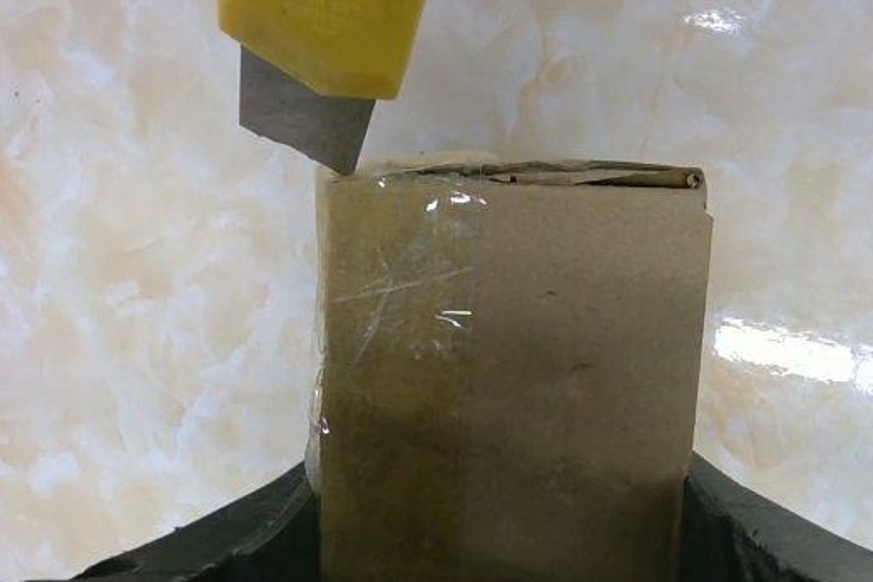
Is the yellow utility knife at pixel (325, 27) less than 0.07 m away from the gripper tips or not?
No.
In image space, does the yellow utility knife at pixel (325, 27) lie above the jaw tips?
Yes.
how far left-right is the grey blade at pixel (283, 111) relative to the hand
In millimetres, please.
In the left-right direction, the grey blade at pixel (283, 111) is displaced from the claw by 31 mm left.
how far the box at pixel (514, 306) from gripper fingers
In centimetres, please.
Measured at the fingertips, my distance to the box at pixel (514, 306) is 5.5 cm.
